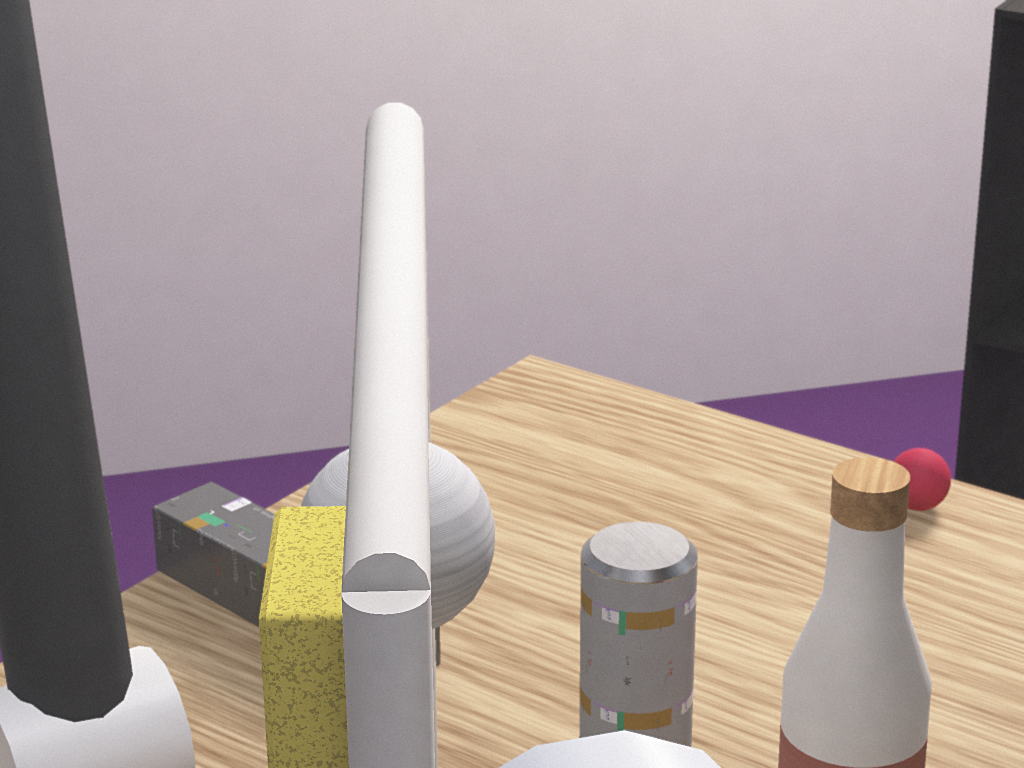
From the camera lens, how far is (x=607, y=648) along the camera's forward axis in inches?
41.20

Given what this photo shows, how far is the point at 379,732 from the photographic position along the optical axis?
1.918ft

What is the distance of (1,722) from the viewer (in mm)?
923

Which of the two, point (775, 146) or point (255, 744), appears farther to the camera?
point (775, 146)

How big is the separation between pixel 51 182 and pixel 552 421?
62.4cm

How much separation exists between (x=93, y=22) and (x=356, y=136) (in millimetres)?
395

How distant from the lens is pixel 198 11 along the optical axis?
3.076 meters

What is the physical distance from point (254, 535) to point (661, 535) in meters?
0.284

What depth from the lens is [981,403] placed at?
2.253 metres

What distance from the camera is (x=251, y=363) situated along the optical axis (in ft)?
10.853

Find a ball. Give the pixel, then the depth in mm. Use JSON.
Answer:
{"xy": [925, 478], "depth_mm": 1336}

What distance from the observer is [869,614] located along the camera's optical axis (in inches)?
35.80

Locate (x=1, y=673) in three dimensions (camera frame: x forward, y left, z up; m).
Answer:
(1.204, 0.266, -0.151)

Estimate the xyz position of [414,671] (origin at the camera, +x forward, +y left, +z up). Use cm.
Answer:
(57.9, 2.4, -7.2)

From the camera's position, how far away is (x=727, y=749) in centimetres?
113.7

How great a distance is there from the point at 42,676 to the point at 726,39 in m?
2.493

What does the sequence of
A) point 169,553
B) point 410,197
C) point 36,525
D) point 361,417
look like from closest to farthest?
point 361,417
point 410,197
point 36,525
point 169,553

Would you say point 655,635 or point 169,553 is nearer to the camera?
point 655,635
